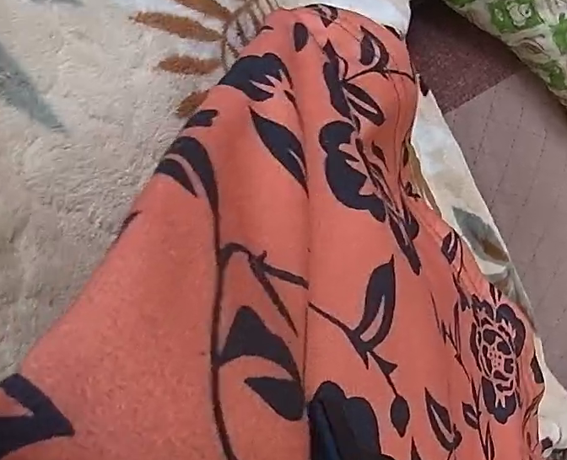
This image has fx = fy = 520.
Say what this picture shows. It shows an orange cloth with black flowers and leaves lying on a soft cream blanket, seen from above.
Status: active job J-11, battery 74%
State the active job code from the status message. J-11
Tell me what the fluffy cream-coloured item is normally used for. Keeping warm or covering a bed
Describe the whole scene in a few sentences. A piece of orange fabric with a black floral and leaf print lies spread over a fluffy cream-coloured blanket that has a brown motif near the top. On the right there is a mauve-brown surface with a darker reddish-brown area, and a green-and-white patterned item sits in the upper right corner. A dark object pokes into view at the bottom edge.
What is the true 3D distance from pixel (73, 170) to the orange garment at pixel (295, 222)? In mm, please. Roughly 56 mm.
